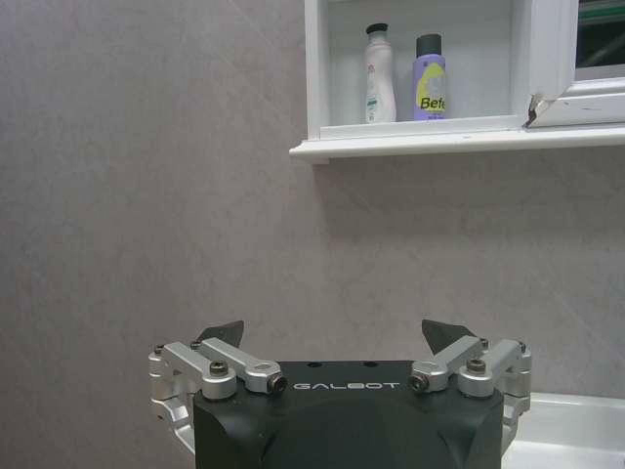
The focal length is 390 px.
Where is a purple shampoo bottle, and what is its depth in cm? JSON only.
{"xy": [430, 79], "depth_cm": 52.2}
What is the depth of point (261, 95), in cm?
64.0
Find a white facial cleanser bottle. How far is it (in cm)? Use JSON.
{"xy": [380, 73], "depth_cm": 54.8}
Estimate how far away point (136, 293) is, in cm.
73.8
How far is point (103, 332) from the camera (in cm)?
76.7
